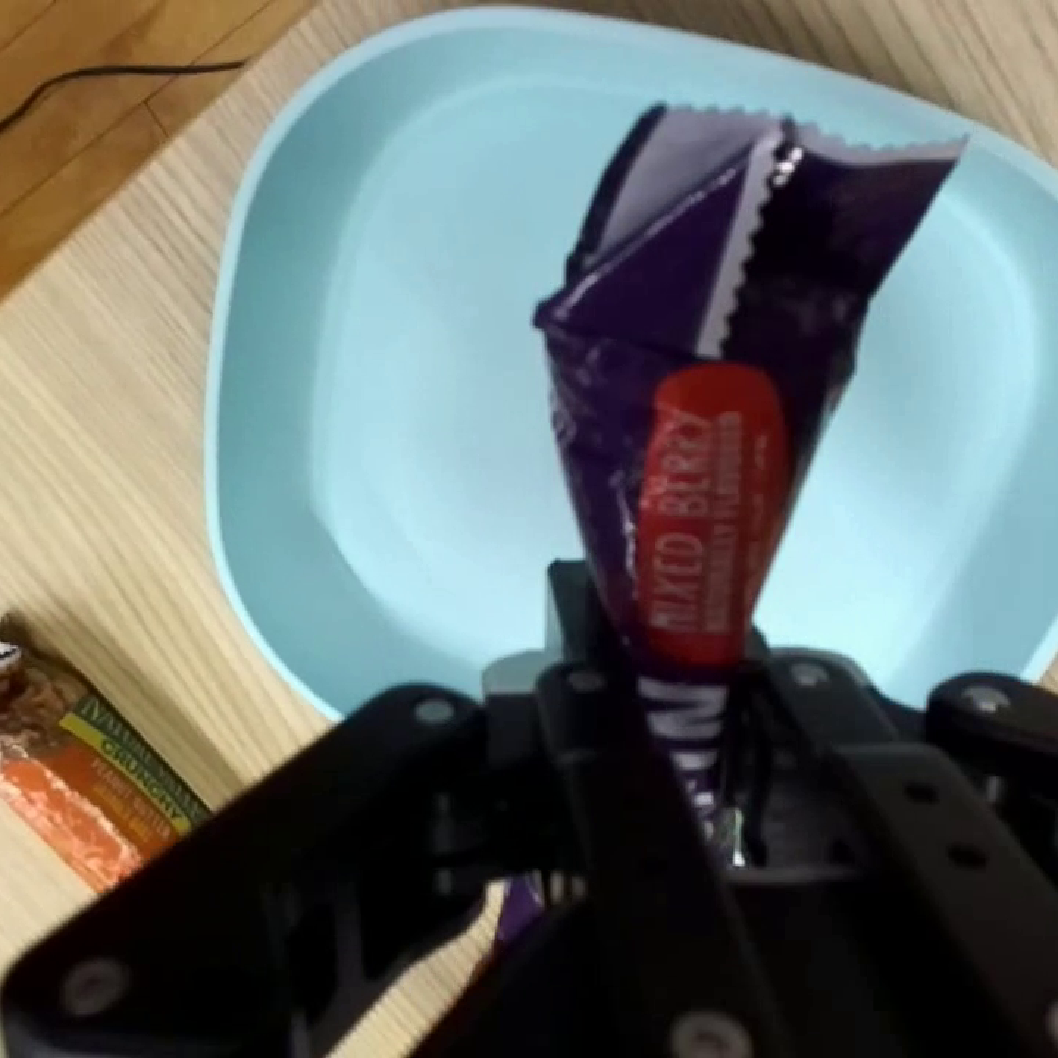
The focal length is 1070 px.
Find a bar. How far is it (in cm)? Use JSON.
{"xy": [741, 322], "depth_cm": 11.4}
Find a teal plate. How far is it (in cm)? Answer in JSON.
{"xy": [432, 382], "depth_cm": 26.0}
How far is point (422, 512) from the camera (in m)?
0.279
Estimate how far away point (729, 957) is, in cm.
7.6
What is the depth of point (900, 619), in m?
0.253
